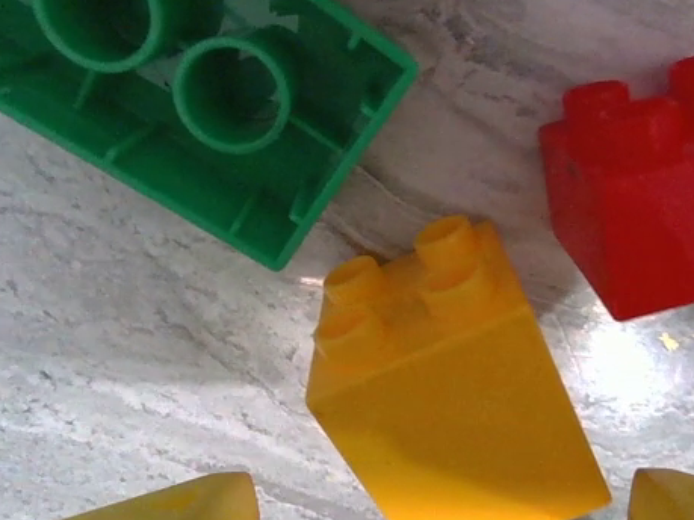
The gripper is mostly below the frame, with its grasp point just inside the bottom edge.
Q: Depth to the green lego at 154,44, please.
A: 2.5 in
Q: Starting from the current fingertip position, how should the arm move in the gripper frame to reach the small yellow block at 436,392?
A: 0.0 in left / 1.0 in up / 0.2 in back
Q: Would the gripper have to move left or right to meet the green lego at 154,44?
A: left
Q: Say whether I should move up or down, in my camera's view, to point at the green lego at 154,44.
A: up
